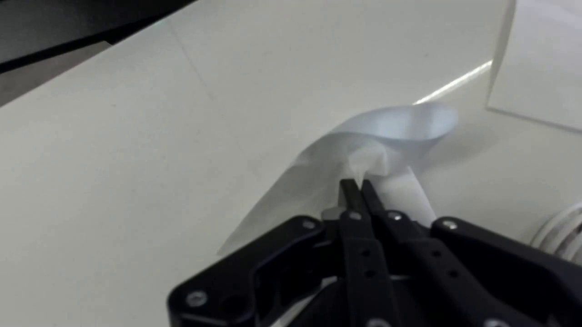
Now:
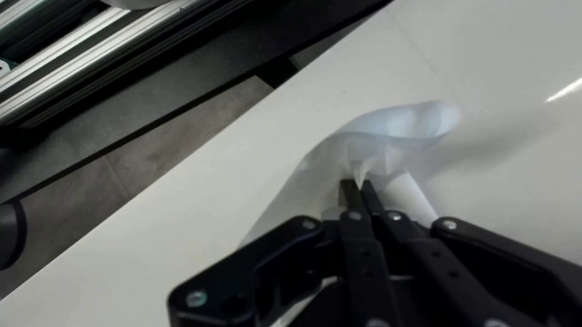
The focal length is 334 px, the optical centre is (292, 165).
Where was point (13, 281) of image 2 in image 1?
out of view
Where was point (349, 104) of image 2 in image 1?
[120, 122]
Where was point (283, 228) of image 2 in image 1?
on the gripper
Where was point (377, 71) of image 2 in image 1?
[153, 89]
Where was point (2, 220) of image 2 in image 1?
out of view
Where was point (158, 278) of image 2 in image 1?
out of view
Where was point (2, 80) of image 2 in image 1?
out of view
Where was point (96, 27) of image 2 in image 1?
out of view
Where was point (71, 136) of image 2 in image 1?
out of view
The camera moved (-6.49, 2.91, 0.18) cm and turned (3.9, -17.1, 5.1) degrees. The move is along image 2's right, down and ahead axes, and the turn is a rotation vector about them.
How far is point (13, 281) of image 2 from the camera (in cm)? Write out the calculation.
Same point in image 1: out of view, so can't triangulate
Depth: about 137.4 cm
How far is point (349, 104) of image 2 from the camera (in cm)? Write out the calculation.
Same point in image 1: (120, 122)
Lens distortion: small
Without the rotation = (120, 122) rotated by (-3.9, 17.1, -5.1) degrees = (231, 158)
Shift in x = 231 - 349 = -118 px
Pixels from centre = 231 - 292 = -61 px
Depth = (focal length * move right - pixels from centre * move ahead) / shift = (334 * (-6.49) - (-61) * 0.18) / (-118) = (-2167.66 - (-10.98)) / (-118) = -2156.68 / (-118) = 18.3 cm
